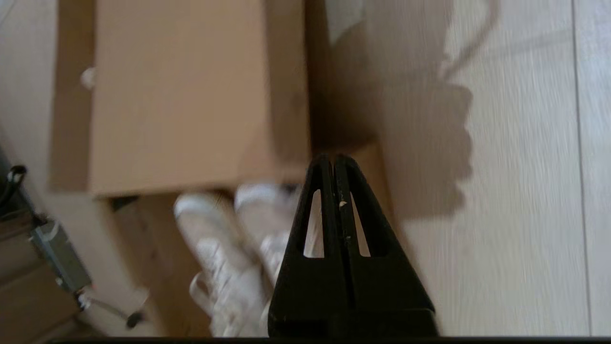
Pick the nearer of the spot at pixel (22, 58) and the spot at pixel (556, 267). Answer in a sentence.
The spot at pixel (556, 267) is closer.
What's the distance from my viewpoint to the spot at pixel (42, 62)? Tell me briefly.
Estimated at 618 mm.
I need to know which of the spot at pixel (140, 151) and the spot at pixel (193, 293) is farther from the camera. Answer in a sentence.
I think the spot at pixel (193, 293).
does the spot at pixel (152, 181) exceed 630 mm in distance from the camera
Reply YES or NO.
NO
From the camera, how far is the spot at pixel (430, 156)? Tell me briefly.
Approximately 281 mm.
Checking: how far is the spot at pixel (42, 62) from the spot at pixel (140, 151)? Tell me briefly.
Estimated: 512 mm.
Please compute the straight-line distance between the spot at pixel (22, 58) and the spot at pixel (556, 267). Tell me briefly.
roughly 973 mm
